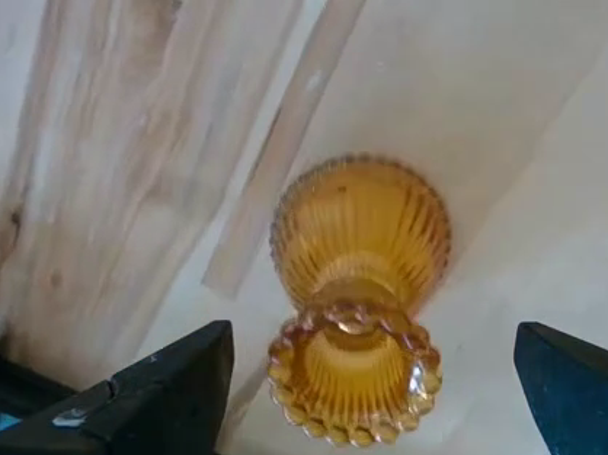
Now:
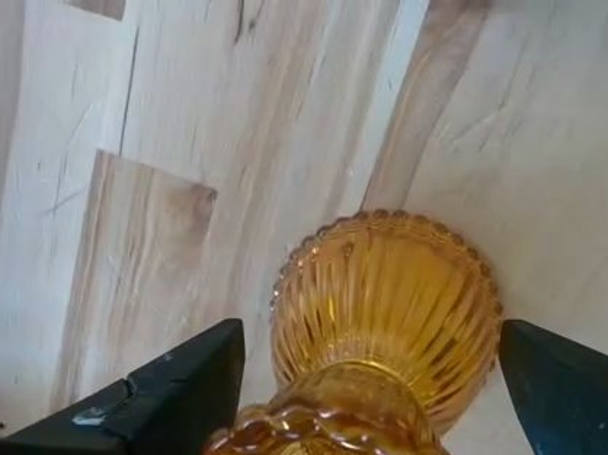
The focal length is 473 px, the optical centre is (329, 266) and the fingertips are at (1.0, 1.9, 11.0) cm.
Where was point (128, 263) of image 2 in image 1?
[90, 60]
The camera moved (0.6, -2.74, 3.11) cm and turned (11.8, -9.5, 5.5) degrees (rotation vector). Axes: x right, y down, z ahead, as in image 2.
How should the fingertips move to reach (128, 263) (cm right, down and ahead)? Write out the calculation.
In image 1: (90, 60)
Lens distortion: small
With the camera's turn undone = (90, 60) rotated by (-11.8, 9.5, -5.5) degrees = (180, 194)
Shift in y = 194 - 263 = -69 px
Pixels from centre = 194 - 266 = -72 px
Depth = (focal length * move down - pixels from centre * move ahead) / shift = (473 * (-2.74) - (-72) * 3.11) / (-69) = (-1296.02 - (-223.92)) / (-69) = -1072.1 / (-69) = 15.5 cm
Right of the camera = (x - centre x) * depth / focal length = (128 - 329) * 15.5 / 473 = -6.6 cm
Down from the camera = (y - centre y) * depth / focal length = (263 - 266) * 15.5 / 473 = -0.1 cm
From the fingertips = (right, down, depth) - fingertips = (-6.6, -0.1, 15.5) - (1.0, 1.9, 11.0) = (-7.6, -2.0, 4.5) cm
Is that point where the fingertips would close? no
